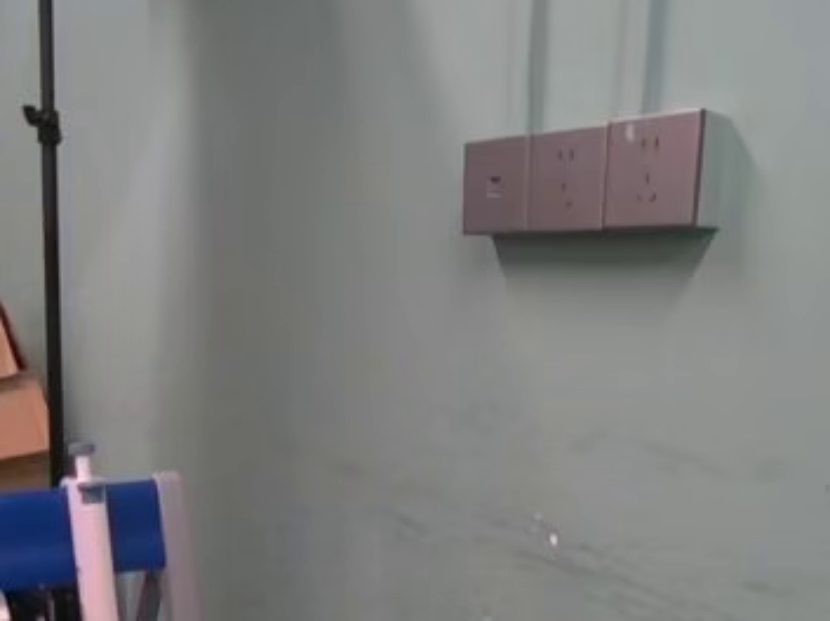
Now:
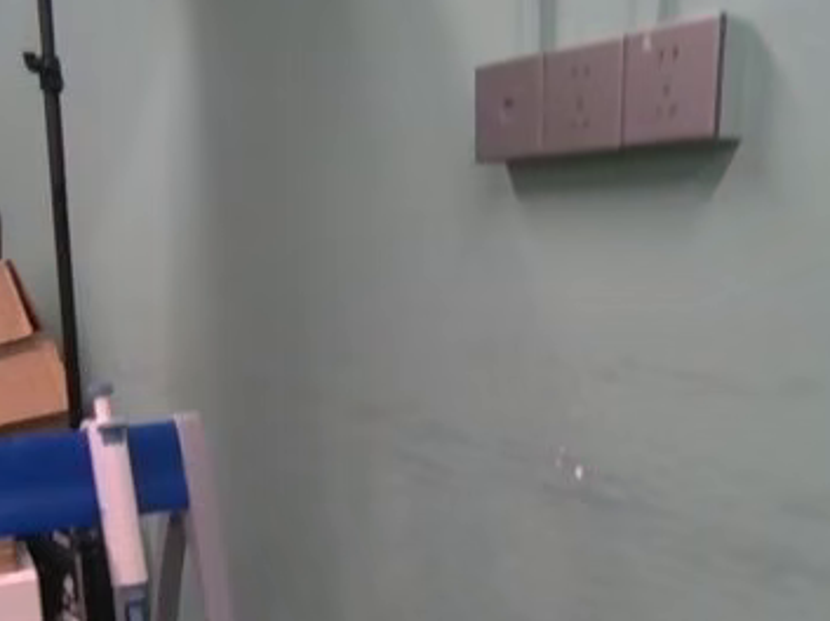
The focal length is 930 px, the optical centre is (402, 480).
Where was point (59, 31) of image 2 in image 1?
[57, 87]
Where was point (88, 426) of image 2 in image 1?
[68, 484]
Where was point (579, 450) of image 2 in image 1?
[555, 517]
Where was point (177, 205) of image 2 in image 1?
[168, 255]
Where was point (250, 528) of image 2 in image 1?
[226, 577]
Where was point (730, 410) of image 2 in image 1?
[702, 489]
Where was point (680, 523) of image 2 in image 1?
[651, 597]
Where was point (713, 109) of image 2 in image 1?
[692, 199]
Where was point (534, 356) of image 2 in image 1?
[513, 424]
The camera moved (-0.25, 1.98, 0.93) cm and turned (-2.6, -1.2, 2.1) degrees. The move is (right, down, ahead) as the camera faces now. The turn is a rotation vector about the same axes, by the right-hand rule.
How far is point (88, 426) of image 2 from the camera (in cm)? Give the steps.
Match in image 1: (68, 484)
Lens distortion: small
With the camera's turn undone = (68, 484) rotated by (2.6, 1.2, -2.1) degrees = (89, 454)
Shift in y = 454 - 426 = 28 px
Pixels from centre = 454 - 480 = -26 px
Depth = (focal length * move down - pixels from centre * move ahead) / shift = (930 * 1.98 - (-26) * 0.93) / 28 = (1841.4 - (-24.18)) / 28 = 1865.58 / 28 = 66.6 cm
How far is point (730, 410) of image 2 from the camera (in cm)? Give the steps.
Match in image 1: (702, 489)
Lens distortion: small
With the camera's turn undone = (702, 489) rotated by (2.6, 1.2, -2.1) degrees = (723, 435)
Shift in y = 435 - 410 = 25 px
Pixels from centre = 435 - 480 = -45 px
Depth = (focal length * move down - pixels from centre * move ahead) / shift = (930 * 1.98 - (-45) * 0.93) / 25 = (1841.4 - (-41.85)) / 25 = 1883.25 / 25 = 75.3 cm
